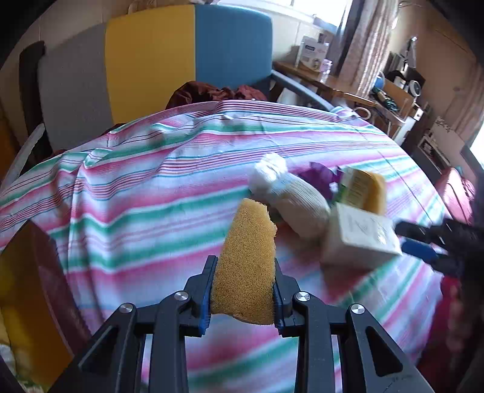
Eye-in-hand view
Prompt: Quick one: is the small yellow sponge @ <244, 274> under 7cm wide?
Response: Yep.

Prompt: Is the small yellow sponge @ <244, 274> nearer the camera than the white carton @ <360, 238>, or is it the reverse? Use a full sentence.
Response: The nearer to the camera, of the small yellow sponge @ <244, 274> and the white carton @ <360, 238>, is the small yellow sponge.

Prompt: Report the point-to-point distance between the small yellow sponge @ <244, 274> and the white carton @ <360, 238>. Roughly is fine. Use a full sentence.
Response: Going straight from the small yellow sponge @ <244, 274> to the white carton @ <360, 238> covers 14cm.

